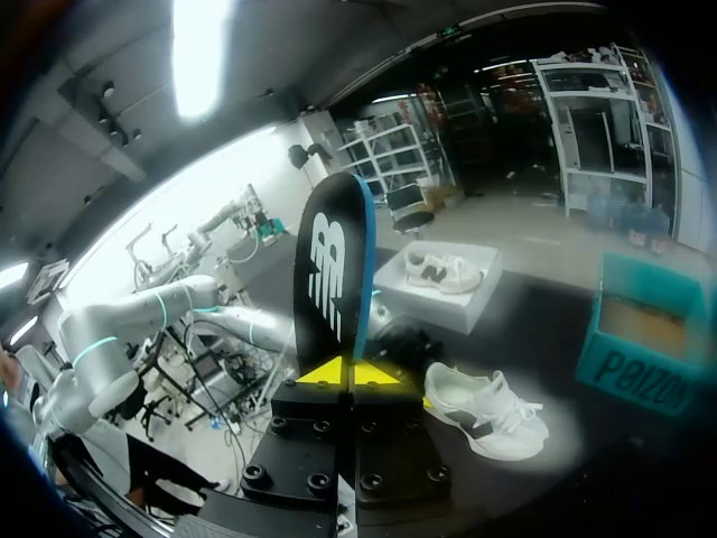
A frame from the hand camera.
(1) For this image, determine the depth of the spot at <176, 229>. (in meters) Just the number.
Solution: 3.245
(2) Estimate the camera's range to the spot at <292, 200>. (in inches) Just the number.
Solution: 179.9
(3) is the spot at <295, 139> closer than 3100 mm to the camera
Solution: no
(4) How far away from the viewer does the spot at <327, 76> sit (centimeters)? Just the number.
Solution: 337.7
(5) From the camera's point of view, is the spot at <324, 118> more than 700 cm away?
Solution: no
